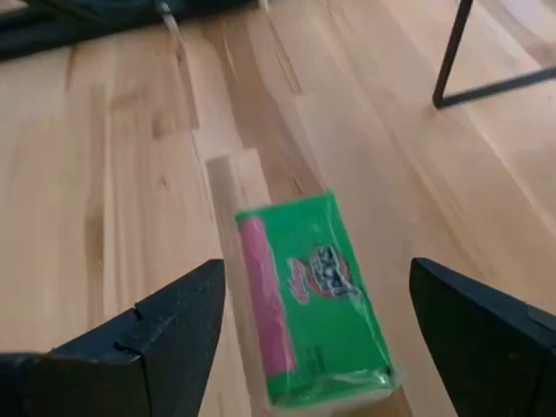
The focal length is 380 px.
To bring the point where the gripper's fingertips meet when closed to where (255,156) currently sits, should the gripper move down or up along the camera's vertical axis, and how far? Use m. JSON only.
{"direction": "up", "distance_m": 0.062}

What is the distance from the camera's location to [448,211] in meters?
0.268

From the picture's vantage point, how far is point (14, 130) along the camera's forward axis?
0.372 metres

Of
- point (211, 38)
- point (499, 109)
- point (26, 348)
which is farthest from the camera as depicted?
point (211, 38)

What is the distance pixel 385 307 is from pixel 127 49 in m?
0.384

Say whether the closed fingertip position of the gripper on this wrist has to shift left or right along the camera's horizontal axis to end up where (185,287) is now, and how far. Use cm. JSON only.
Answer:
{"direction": "left", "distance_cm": 3.4}

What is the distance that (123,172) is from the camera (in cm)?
32.6

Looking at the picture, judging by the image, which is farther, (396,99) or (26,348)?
(396,99)

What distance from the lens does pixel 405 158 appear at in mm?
297

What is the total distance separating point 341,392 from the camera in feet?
0.356

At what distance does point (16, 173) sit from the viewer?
0.341m

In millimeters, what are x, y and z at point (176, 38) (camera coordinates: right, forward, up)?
(-113, 420, 190)

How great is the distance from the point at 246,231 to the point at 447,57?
236 millimetres

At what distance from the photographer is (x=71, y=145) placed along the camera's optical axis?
35.2cm

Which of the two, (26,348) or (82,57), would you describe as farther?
(82,57)

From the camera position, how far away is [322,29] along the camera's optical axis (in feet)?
1.306

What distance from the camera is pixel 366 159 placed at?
0.989ft

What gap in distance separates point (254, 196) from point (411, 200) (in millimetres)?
120

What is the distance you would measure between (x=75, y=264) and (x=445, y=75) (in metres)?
0.321

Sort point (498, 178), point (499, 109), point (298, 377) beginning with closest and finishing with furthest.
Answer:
point (298, 377)
point (498, 178)
point (499, 109)

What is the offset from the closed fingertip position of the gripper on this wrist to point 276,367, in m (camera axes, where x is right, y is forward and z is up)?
(-0.013, 0.004, -0.029)

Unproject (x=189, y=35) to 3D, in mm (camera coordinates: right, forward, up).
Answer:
(-99, 420, 194)

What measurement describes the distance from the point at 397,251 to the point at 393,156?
0.084 metres

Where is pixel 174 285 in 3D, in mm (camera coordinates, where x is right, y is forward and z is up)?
(-24, 87, -18)

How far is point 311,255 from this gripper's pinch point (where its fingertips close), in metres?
0.020

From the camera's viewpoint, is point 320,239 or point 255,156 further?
point 255,156

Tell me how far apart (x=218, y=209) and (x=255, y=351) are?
112mm
